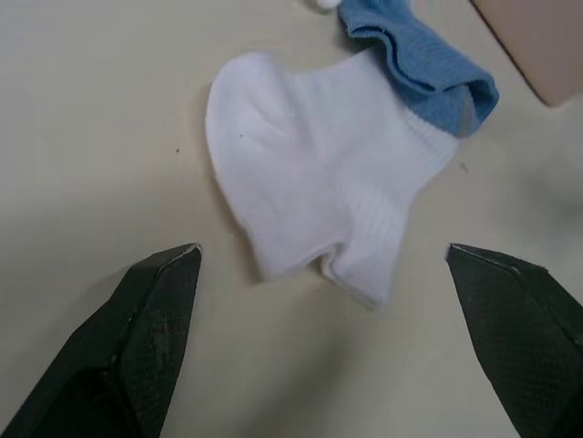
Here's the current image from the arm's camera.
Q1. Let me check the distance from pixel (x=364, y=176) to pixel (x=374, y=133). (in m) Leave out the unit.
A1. 0.031

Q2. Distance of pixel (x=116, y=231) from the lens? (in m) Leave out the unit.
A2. 0.095

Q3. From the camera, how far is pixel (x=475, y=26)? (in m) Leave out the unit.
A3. 0.365

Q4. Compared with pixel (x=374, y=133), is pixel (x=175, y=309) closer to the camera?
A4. yes

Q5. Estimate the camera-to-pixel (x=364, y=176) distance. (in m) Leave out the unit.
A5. 0.157

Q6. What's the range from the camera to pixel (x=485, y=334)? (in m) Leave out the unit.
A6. 0.081

